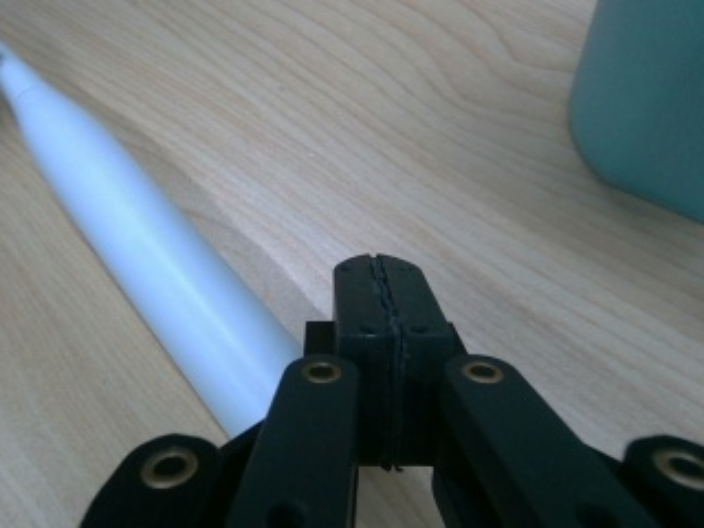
Is it the case that the handle located at (141, 254) is closer to the camera than the spot at (282, 51)?
[A] Yes
[B] No
[A] Yes
Estimate the real-world distance between the spot at (639, 364) and the spot at (436, 199).
[A] 6.7 centimetres
[B] 3.4 centimetres
[C] 25.4 centimetres
[D] 13.0 centimetres
[A] 6.7 centimetres
Given the spot at (509, 300) and the spot at (326, 159), return the one closer to the camera.
[A] the spot at (326, 159)
[B] the spot at (509, 300)
[B] the spot at (509, 300)
